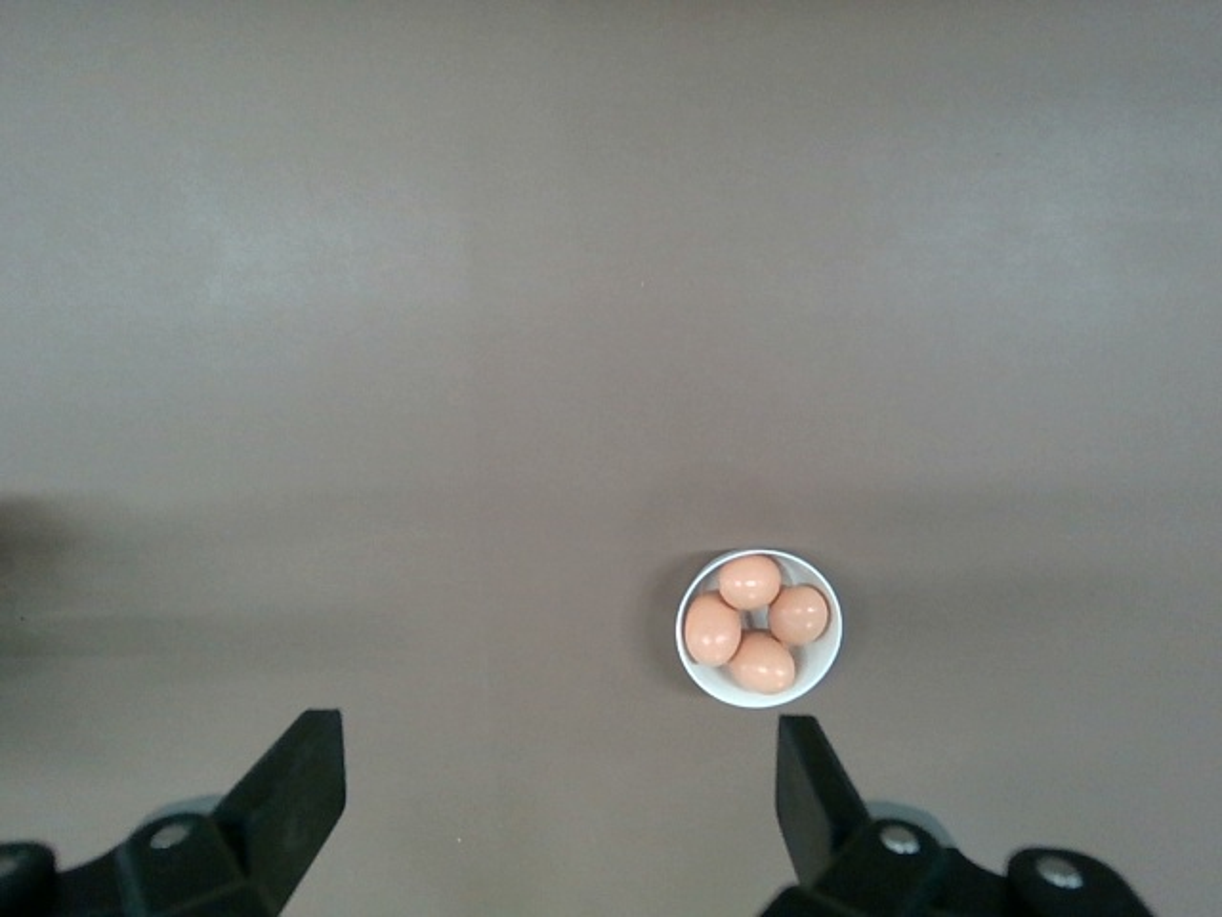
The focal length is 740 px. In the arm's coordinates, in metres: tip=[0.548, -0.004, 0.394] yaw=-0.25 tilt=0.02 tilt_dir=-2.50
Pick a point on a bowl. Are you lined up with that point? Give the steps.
Bowl: at (812, 658)
Where the gripper would land: (603, 471)
Gap right in the image ~ 0.150 m
Gap up in the image ~ -0.133 m
Image right, in the arm's axes = (cos(yaw), sin(yaw)) = (cos(-0.25), sin(-0.25)) = (0.969, -0.247)
Image up, in the arm's axes = (-sin(yaw), cos(yaw)) = (0.247, 0.969)
Move = gap right * image right + gap up * image up = 0.150 * (0.969, -0.247) + (-0.133) * (0.247, 0.969) = (0.112, -0.166) m
Goal = tip + move = (0.548, -0.004) + (0.112, -0.166) = (0.660, -0.170) m
Length of the move = sqrt(0.112**2 + (-0.166)**2) = 0.200 m
Lined up (within 0.02 m)? 0.200 >= 0.02, so no
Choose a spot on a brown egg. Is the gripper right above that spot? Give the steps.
Brown egg: at (760, 667)
Where the gripper would land: (603, 471)
Gap right in the image ~ 0.109 m
Gap up in the image ~ -0.132 m
Image right, in the arm's axes = (cos(yaw), sin(yaw)) = (cos(-0.25), sin(-0.25)) = (0.969, -0.247)
Image up, in the arm's axes = (-sin(yaw), cos(yaw)) = (0.247, 0.969)
Move = gap right * image right + gap up * image up = 0.109 * (0.969, -0.247) + (-0.132) * (0.247, 0.969) = (0.073, -0.155) m
Goal = tip + move = (0.548, -0.004) + (0.073, -0.155) = (0.621, -0.159) m
Length of the move = sqrt(0.073**2 + (-0.155)**2) = 0.171 m
Lined up (within 0.02 m)? 0.171 >= 0.02, so no
